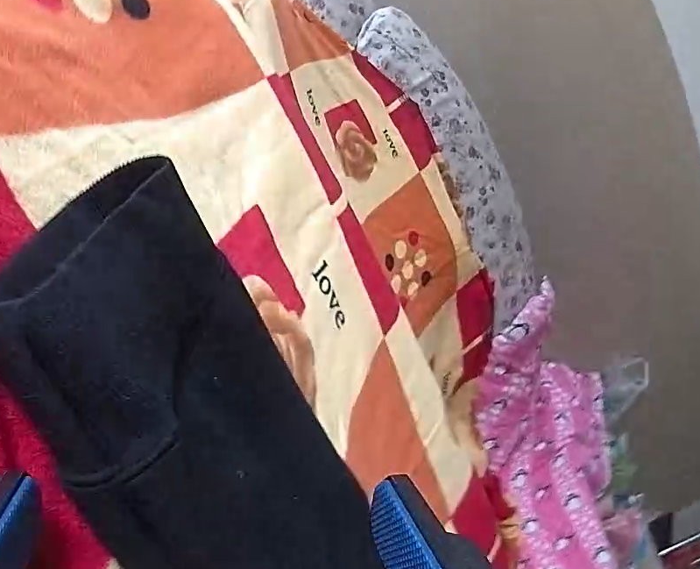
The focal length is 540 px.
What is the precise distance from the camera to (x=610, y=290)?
169.3 cm

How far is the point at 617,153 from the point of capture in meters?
1.53

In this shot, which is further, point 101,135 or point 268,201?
point 268,201

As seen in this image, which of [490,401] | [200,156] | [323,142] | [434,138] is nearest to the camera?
[200,156]

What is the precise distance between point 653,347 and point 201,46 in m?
1.88

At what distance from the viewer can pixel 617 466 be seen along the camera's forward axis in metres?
1.59

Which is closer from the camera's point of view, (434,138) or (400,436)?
(400,436)

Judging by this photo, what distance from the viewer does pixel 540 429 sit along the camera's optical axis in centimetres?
152.2

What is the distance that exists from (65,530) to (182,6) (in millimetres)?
410

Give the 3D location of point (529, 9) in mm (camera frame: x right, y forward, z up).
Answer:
(569, 1383, 797)

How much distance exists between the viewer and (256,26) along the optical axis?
0.66 metres

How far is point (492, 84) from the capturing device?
1463 millimetres

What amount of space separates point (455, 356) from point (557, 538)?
560 millimetres

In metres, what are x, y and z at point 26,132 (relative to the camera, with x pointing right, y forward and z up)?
(-0.122, 0.180, 0.064)

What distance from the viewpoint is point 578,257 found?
1.65 metres

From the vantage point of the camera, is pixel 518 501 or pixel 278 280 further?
pixel 518 501

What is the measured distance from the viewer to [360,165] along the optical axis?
3.021 ft

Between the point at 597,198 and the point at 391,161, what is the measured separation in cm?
91.9

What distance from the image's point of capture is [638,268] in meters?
1.66

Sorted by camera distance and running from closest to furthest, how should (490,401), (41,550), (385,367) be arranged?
(41,550), (385,367), (490,401)

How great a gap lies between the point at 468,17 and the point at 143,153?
1396mm

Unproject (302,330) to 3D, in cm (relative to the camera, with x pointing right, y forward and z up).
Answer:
(-3.6, 41.0, -3.5)

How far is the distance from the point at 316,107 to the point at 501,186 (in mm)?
627
